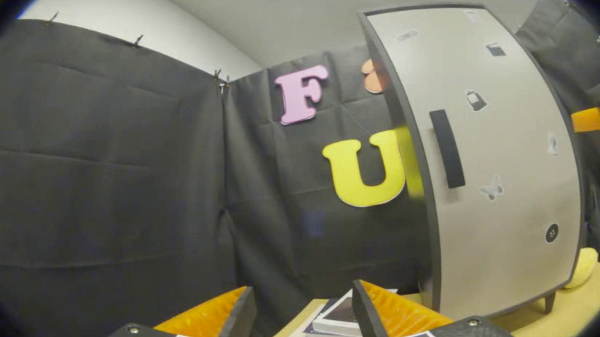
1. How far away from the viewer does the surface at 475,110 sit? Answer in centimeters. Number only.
34.1
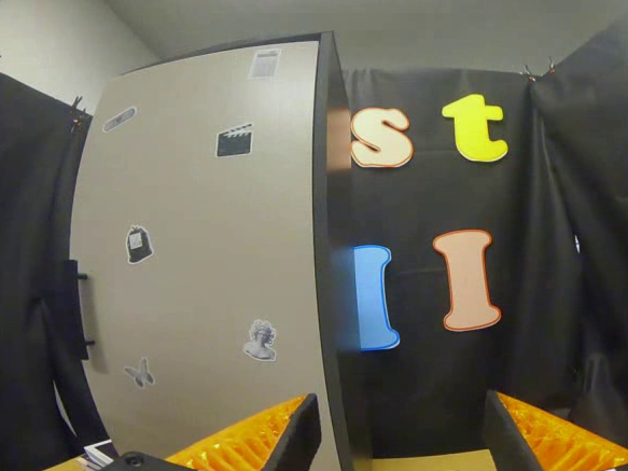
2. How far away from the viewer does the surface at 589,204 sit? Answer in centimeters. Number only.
59.1
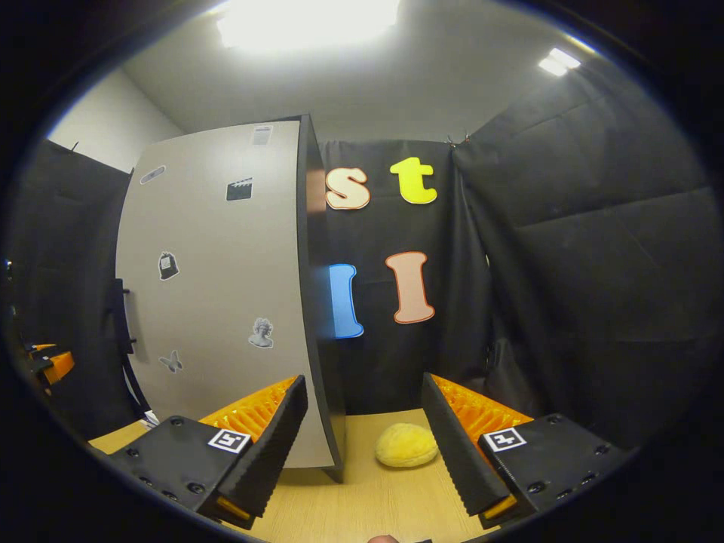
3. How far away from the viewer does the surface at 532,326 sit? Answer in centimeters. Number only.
54.1
